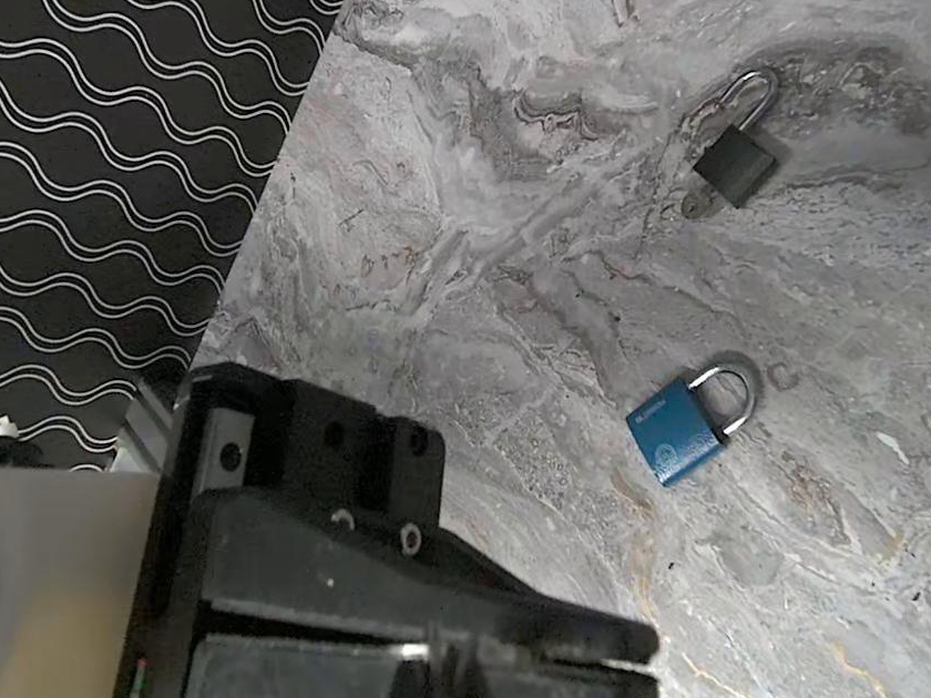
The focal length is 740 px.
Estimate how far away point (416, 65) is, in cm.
57.2
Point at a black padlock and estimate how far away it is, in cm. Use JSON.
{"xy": [737, 163], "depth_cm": 37.0}
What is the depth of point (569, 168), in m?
0.449
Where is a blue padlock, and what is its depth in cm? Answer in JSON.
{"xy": [678, 435], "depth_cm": 35.1}
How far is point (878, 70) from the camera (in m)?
0.346
